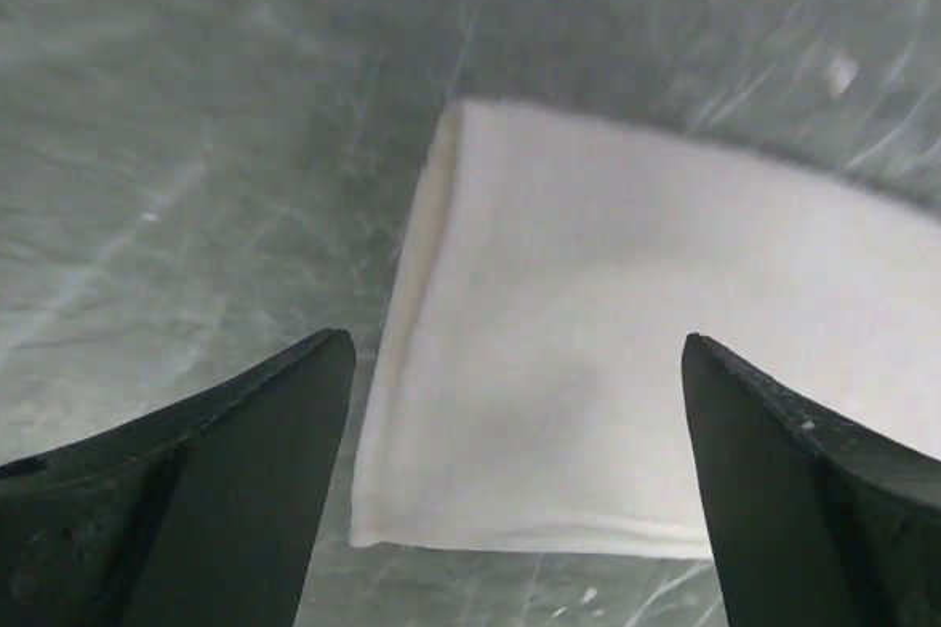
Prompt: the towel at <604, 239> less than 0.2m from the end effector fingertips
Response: yes

